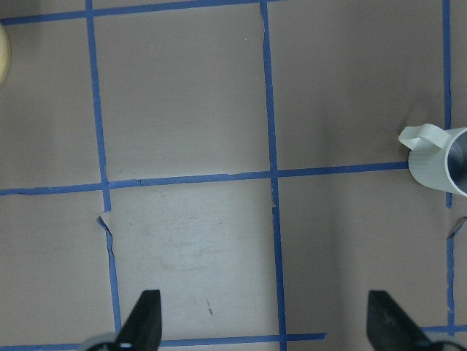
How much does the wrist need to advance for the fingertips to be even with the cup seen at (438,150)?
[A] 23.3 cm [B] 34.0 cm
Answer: [A]
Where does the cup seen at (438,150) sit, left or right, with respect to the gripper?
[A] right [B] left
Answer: [A]
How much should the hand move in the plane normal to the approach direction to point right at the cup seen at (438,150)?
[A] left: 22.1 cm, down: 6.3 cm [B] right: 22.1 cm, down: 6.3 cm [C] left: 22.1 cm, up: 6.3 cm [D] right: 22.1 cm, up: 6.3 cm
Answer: [D]
